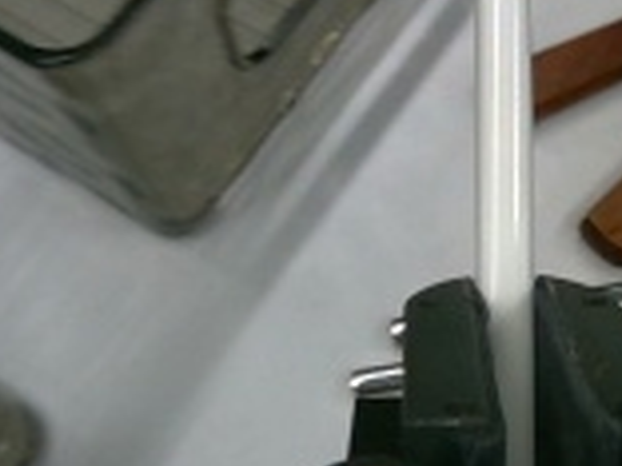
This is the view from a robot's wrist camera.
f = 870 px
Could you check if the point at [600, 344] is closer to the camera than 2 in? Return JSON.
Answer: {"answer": false}
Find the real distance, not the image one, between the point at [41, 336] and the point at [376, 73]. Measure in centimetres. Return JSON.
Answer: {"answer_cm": 11}
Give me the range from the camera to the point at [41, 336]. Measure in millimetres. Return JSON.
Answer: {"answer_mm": 215}
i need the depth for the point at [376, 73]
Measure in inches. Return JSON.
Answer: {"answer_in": 9}
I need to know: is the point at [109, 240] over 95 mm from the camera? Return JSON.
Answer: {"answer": true}
